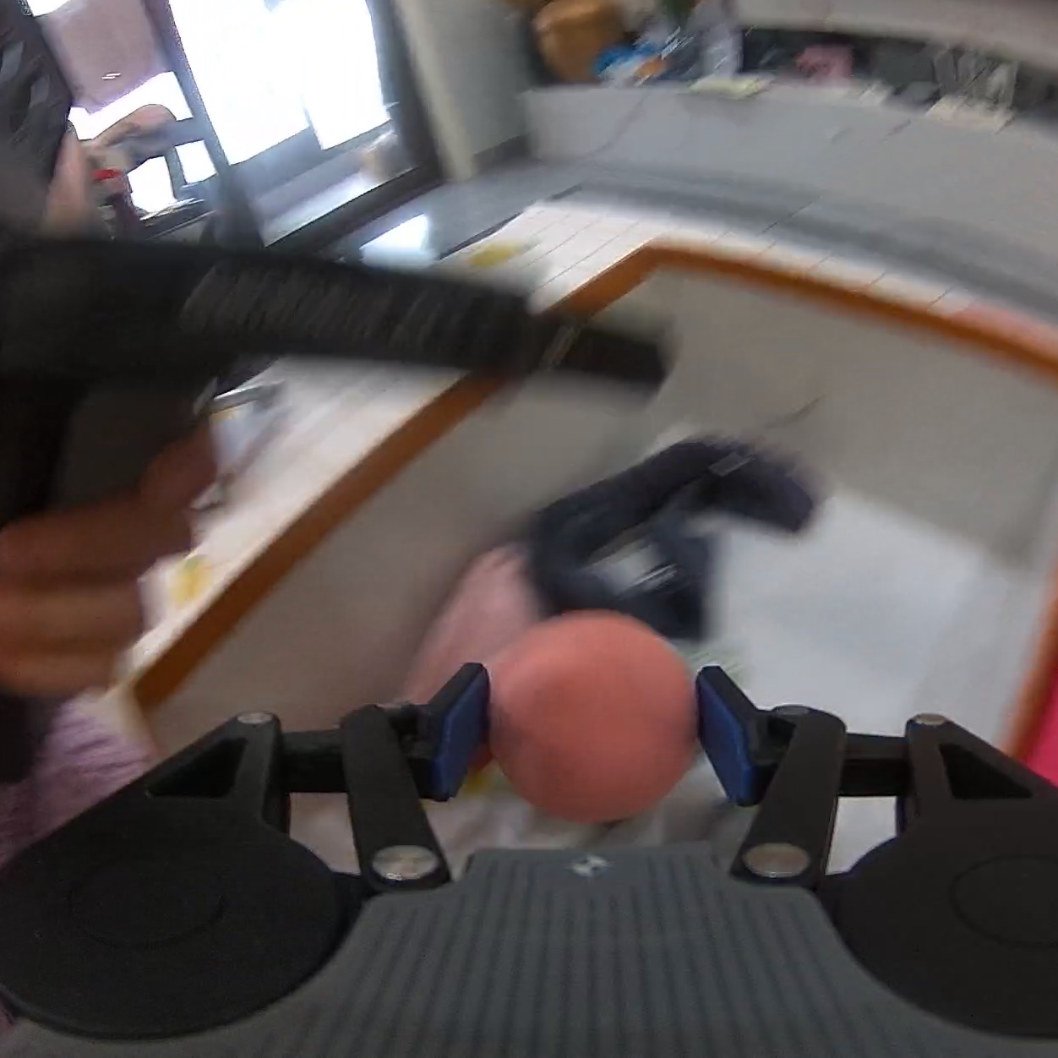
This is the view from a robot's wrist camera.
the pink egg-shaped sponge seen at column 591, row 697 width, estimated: 4.4cm.
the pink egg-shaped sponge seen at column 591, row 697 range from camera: 12.4cm.
